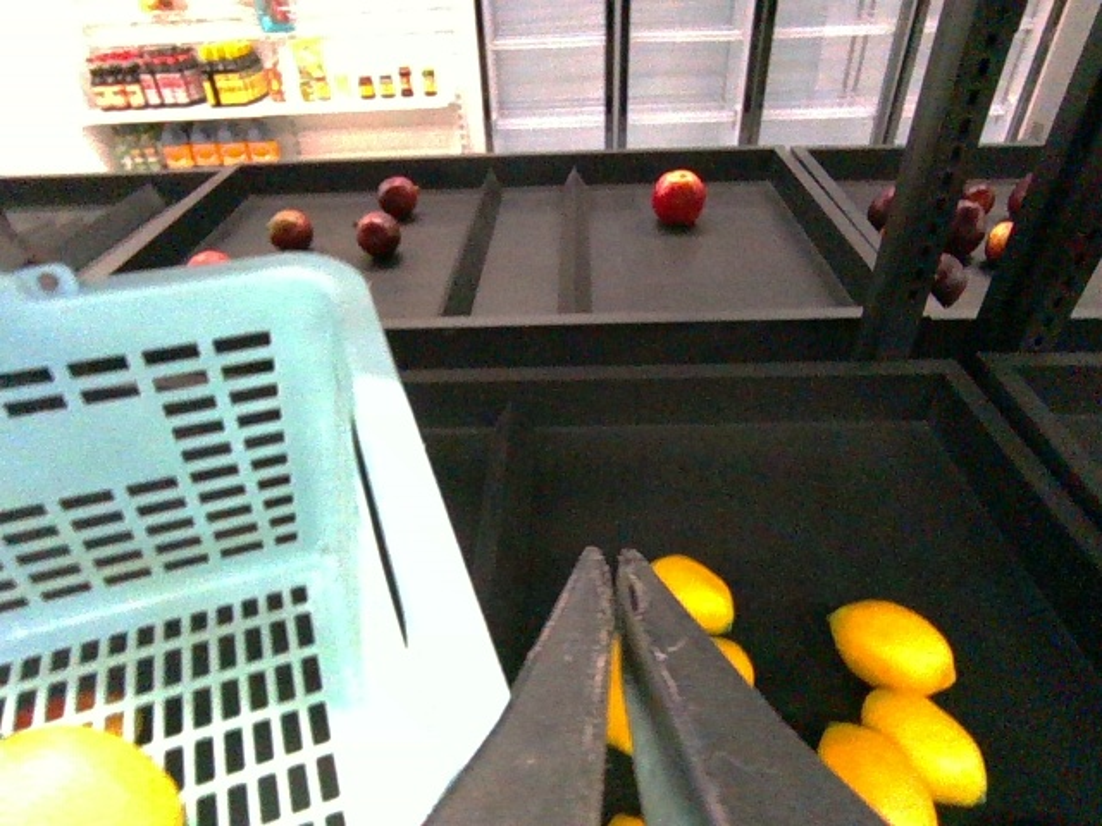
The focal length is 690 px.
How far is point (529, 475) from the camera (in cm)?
73.5
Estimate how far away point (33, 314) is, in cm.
27.3
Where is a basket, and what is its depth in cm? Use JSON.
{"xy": [235, 585], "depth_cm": 37.9}
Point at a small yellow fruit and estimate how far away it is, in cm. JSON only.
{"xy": [698, 589], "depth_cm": 56.8}
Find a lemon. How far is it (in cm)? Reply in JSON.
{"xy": [889, 644], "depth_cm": 51.3}
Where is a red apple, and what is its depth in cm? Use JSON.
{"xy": [679, 193], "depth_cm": 116.1}
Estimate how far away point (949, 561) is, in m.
0.639
